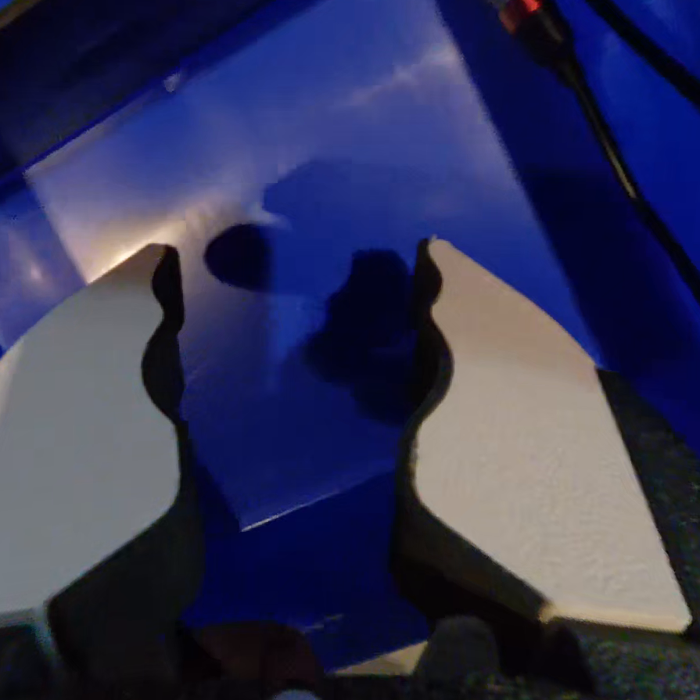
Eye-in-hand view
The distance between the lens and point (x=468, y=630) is 6.4 centimeters.
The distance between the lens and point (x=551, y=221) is 16.7 centimeters.
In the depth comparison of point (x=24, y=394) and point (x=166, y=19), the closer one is point (x=24, y=394).
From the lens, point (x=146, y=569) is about 6.9 centimeters away.
